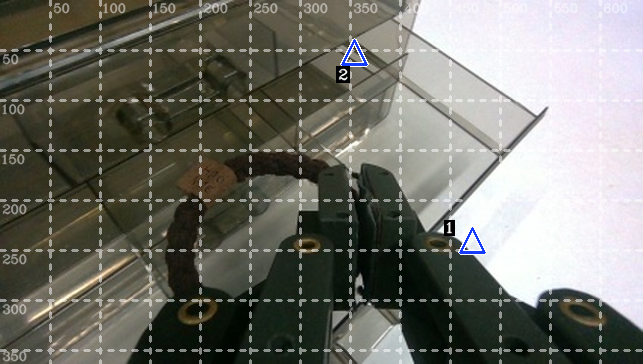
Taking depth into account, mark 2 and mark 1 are 4.3 inches apart.
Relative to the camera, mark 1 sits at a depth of 6.6 inches.
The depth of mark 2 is 5.7 inches.
